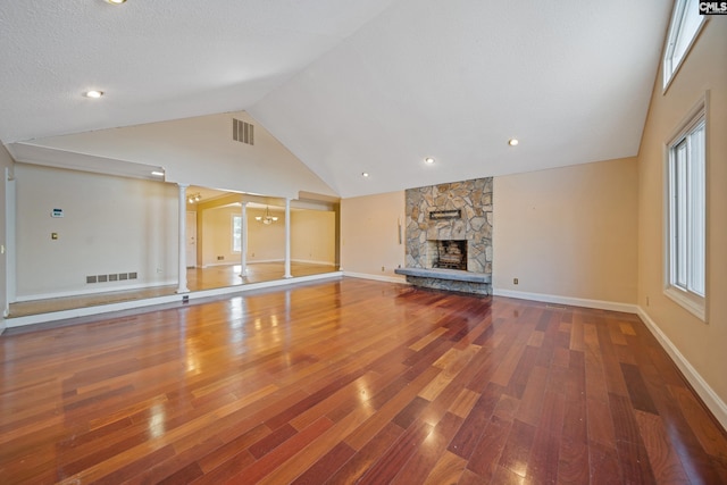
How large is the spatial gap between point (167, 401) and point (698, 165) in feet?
16.0

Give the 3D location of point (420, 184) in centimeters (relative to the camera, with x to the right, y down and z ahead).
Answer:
(140, -141, 674)

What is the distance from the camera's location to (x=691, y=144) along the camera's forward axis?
2592 mm

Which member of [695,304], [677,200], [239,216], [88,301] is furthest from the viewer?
[239,216]

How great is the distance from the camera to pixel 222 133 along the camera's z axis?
5.81 meters

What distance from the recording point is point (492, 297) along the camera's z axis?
551 cm

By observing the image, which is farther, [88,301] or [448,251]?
[448,251]

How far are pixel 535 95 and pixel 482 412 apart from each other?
3949 millimetres

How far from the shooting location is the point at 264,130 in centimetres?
645

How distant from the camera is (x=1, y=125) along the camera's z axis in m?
3.06

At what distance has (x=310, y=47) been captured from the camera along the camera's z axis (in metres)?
3.48

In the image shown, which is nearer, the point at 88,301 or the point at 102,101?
the point at 102,101

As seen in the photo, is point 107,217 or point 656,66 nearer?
point 656,66

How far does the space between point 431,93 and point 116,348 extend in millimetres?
5089

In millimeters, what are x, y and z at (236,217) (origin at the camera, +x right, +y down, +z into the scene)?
(-4782, -943, 10438)

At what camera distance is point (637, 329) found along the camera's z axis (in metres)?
3.55

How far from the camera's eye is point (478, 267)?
5.94 m

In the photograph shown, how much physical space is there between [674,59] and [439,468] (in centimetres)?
439

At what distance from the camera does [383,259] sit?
7.61m

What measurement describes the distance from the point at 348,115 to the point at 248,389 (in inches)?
179

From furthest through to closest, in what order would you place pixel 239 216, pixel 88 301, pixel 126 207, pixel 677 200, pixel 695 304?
pixel 239 216 > pixel 126 207 > pixel 88 301 > pixel 677 200 > pixel 695 304

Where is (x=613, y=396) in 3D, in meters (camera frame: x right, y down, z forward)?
(1.89, 1.17, 2.09)

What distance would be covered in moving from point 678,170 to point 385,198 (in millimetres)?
5430
